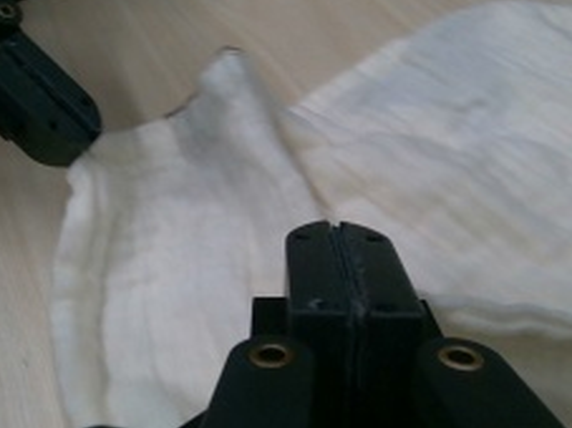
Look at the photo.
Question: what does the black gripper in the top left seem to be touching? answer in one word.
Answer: cloth

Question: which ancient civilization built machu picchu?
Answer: the inca

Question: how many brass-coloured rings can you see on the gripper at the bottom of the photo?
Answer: there are two brass-coloured rings on it.

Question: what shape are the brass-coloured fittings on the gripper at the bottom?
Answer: they're round, like little rings.

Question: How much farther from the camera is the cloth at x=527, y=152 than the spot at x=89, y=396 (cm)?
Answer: 3.7 centimeters

